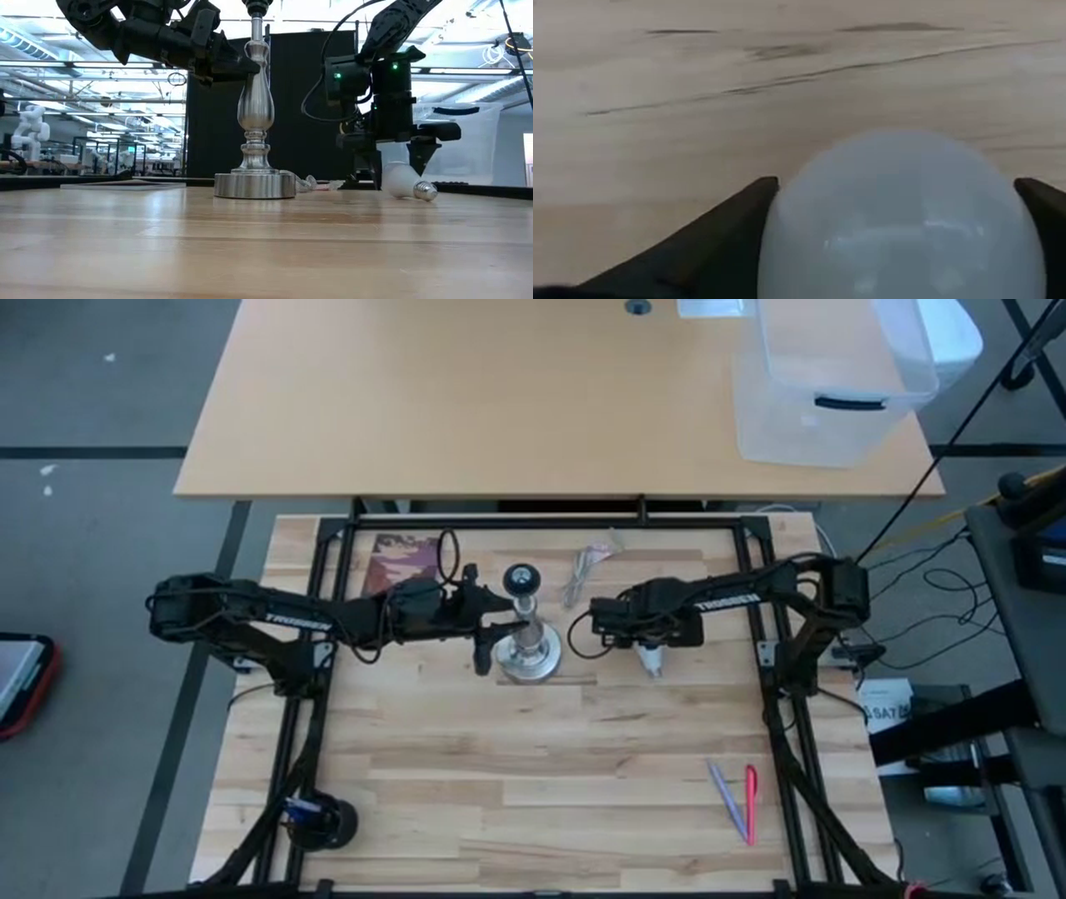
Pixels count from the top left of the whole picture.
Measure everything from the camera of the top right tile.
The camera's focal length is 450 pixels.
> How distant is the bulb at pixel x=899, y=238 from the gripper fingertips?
Approximately 1.3 in.
